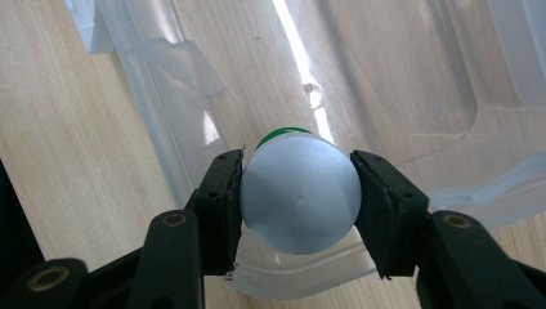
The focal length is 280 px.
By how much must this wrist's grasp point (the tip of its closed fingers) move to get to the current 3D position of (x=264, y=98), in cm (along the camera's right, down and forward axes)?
(-1.4, -4.5, 8.2)

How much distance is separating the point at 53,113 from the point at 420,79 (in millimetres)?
258

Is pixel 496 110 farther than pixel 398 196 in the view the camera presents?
Yes

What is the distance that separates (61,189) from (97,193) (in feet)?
0.084

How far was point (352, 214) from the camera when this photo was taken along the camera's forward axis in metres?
0.088

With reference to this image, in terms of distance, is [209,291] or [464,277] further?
[209,291]

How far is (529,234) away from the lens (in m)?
0.203

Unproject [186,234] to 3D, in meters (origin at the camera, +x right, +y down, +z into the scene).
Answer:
(-0.020, 0.018, 0.064)

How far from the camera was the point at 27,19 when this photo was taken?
19.0cm

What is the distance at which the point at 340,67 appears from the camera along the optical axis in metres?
0.194

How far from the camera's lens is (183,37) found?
0.192 meters

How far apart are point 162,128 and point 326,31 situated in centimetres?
13.2

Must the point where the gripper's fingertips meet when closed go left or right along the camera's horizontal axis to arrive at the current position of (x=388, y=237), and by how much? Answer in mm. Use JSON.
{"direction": "right", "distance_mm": 22}

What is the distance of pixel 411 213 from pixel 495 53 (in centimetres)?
19.6

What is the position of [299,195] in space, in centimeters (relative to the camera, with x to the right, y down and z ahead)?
(0.8, 1.3, 8.6)

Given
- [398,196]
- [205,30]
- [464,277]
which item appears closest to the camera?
[464,277]

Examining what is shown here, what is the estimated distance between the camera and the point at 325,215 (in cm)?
8.7

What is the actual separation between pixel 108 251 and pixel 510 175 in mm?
295

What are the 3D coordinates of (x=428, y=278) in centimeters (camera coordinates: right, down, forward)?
(3.8, 3.0, 6.8)

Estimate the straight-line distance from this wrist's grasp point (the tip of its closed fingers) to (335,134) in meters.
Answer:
0.094

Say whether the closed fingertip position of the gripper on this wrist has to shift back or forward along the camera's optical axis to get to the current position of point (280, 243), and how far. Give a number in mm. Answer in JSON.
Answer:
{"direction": "back", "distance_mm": 23}

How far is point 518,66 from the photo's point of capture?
0.196m

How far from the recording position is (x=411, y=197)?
7.2 cm

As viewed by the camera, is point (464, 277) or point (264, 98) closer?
point (464, 277)

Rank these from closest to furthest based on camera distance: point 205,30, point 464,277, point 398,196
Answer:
point 464,277, point 398,196, point 205,30

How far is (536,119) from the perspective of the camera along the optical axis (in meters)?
0.199

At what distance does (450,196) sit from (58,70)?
0.290 m
